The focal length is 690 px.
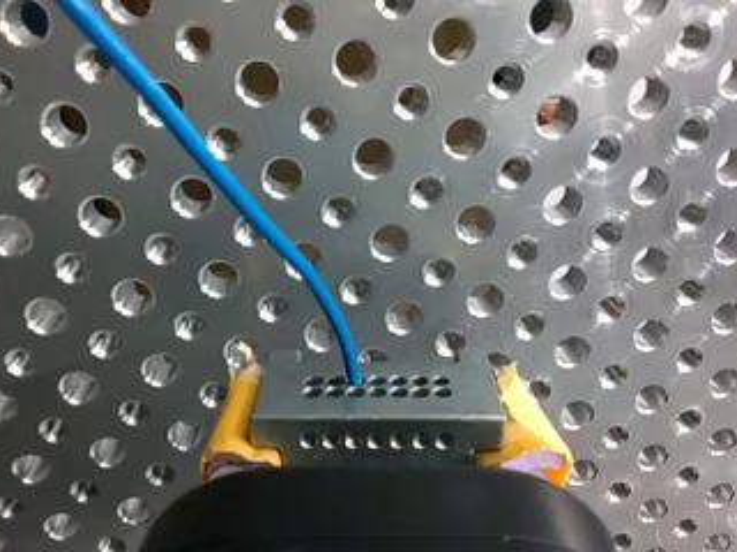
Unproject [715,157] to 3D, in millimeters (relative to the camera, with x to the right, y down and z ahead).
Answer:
(78, -27, 159)

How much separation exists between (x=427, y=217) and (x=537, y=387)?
2.35 inches

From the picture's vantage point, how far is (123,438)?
0.174 meters

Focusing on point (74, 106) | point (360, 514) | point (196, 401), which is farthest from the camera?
point (196, 401)

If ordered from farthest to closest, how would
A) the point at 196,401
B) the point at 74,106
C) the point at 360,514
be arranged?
the point at 196,401 → the point at 74,106 → the point at 360,514

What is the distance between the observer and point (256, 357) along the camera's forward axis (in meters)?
0.168

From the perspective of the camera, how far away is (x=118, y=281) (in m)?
0.157

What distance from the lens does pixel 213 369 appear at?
0.169 m

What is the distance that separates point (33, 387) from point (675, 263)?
0.158m

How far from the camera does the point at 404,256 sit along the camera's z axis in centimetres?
16.2

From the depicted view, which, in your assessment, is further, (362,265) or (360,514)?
(362,265)

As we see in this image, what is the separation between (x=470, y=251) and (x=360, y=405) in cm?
6.1

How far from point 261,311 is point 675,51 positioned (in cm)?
10.7

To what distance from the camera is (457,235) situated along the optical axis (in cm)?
16.0

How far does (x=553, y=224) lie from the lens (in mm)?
162

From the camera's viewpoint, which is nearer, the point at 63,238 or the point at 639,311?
the point at 63,238

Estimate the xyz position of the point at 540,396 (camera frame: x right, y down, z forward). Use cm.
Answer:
(4.6, 3.2, 18.4)

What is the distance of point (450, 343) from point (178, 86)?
0.290ft

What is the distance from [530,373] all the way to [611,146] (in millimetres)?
60

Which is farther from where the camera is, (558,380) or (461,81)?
(558,380)

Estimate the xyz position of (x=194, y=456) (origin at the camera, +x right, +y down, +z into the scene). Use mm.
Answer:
(-45, 47, 179)

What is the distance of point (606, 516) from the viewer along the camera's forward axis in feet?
0.662

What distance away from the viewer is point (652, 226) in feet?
0.540
